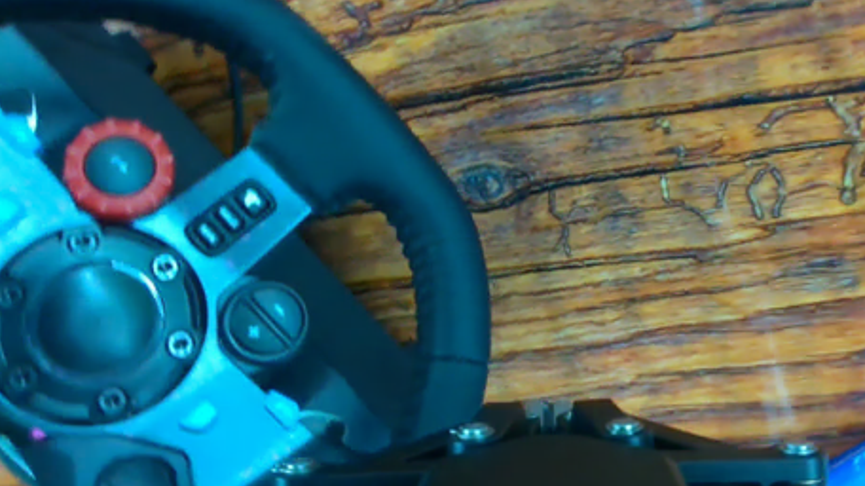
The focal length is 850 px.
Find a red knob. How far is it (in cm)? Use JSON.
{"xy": [120, 156], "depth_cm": 30.5}
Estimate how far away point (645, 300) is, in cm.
44.3
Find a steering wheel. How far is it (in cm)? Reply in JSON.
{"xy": [334, 154], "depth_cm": 33.3}
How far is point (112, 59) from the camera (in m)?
0.396
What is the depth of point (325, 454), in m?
0.312
